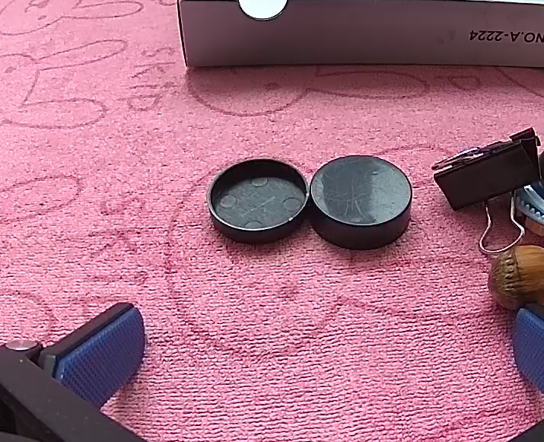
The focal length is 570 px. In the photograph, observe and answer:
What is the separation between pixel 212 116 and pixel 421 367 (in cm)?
13.4

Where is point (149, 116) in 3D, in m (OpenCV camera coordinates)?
(-0.053, -0.044, 0.235)

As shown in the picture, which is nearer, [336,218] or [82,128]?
[336,218]

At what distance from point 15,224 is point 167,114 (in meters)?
0.079

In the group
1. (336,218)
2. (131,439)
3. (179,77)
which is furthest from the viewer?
(179,77)

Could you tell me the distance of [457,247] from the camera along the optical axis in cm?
17.5

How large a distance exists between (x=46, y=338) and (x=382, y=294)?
102 millimetres

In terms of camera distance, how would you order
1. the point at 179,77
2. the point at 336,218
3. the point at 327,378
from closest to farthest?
1. the point at 327,378
2. the point at 336,218
3. the point at 179,77

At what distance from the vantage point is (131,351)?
143 millimetres

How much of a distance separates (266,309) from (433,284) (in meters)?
0.051

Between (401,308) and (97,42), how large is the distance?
0.716ft

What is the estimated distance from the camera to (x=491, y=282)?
15.4 cm

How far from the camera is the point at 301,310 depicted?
164 millimetres

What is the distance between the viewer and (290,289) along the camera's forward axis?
16.9 cm

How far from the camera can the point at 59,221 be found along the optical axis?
0.194 m

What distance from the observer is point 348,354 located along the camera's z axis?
0.502ft

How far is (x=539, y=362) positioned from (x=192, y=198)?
0.415 feet

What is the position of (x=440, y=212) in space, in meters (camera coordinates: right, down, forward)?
(0.057, -0.002, 0.186)

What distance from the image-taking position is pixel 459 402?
0.460ft

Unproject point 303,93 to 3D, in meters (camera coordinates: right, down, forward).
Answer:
(0.013, -0.054, 0.238)

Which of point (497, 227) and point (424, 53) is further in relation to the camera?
point (424, 53)

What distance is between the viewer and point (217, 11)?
231 mm

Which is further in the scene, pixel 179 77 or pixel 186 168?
pixel 179 77
